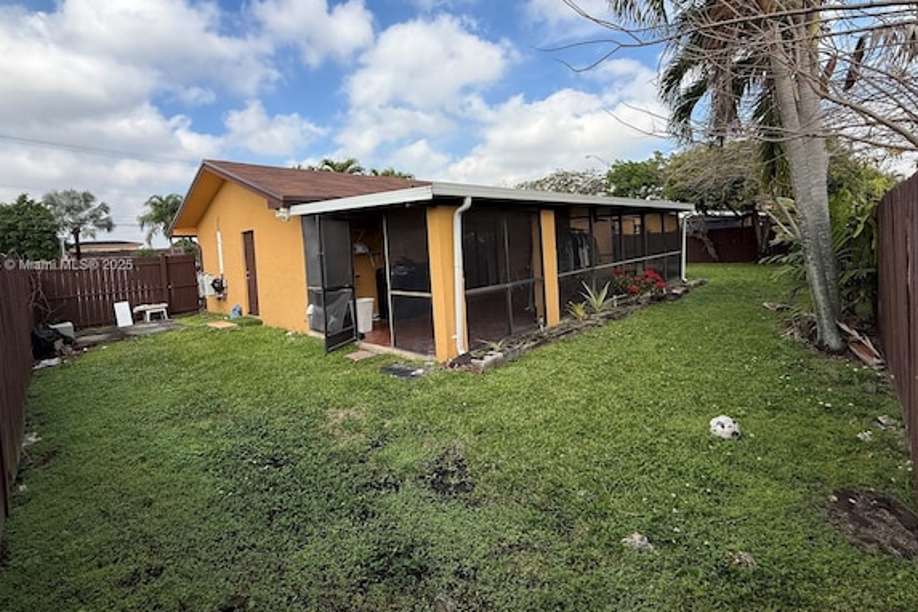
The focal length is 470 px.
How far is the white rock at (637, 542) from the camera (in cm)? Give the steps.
Edges: (621, 540), (653, 546)
Real size ≈ 18.5 cm
Size in pixels = sqrt((653 - 621)^2 + (546 - 540)^2) = 33 px
Depth = focal length * real size / size in pixels = 470 * 18.5 / 33 = 263.5 cm
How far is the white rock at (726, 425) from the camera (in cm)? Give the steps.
Edges: (708, 427), (740, 427)
Real size ≈ 26.4 cm
Size in pixels = 740 - 708 = 32 px
Depth = focal length * real size / size in pixels = 470 * 26.4 / 32 = 387.8 cm
